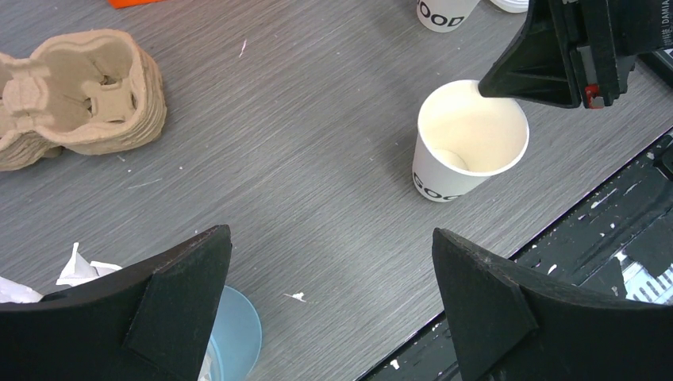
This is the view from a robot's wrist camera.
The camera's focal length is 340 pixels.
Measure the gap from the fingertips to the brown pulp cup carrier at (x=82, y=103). About 33.5 centimetres from the brown pulp cup carrier at (x=82, y=103).
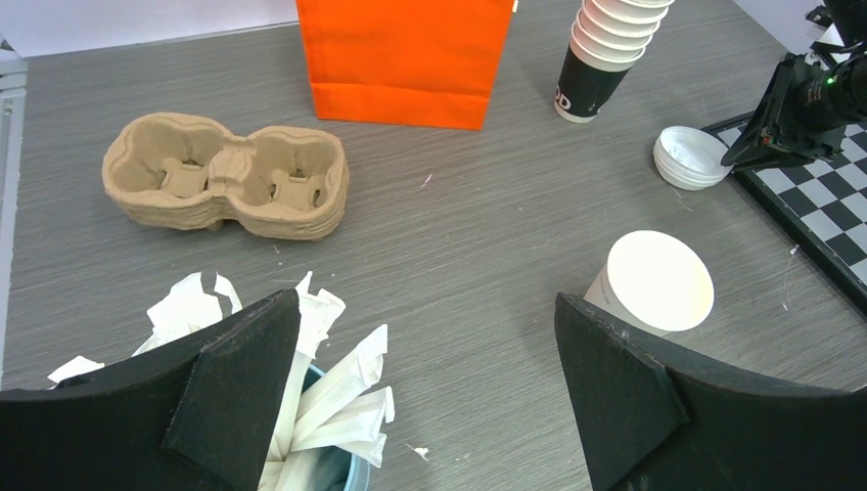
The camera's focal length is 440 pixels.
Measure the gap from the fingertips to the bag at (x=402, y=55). About 39.7 centimetres from the bag at (x=402, y=55).
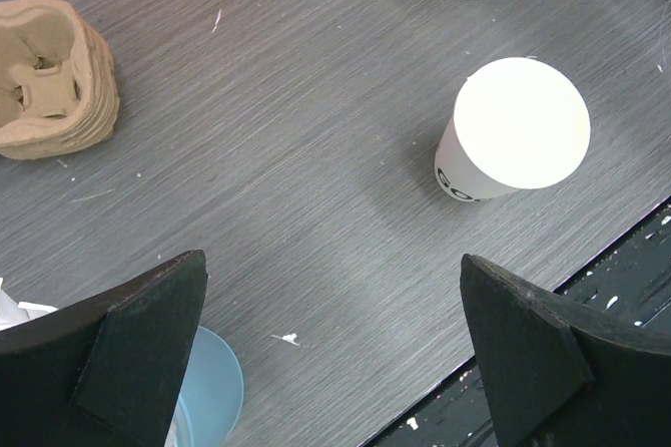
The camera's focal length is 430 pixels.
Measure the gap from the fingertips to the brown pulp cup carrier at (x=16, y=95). About 33.1 centimetres from the brown pulp cup carrier at (x=16, y=95).
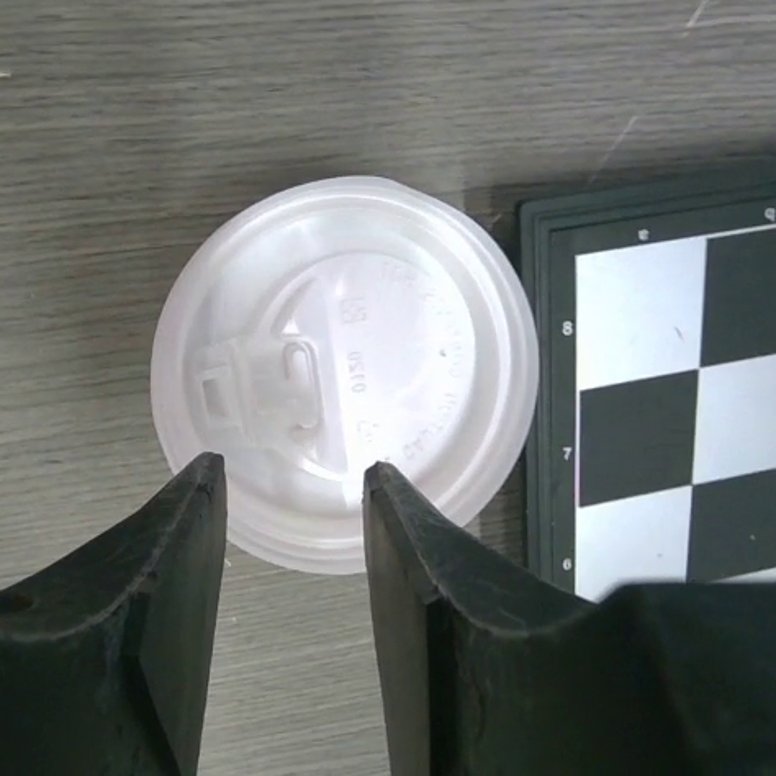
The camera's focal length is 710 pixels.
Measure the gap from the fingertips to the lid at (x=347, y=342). About 3.8 centimetres from the lid at (x=347, y=342).
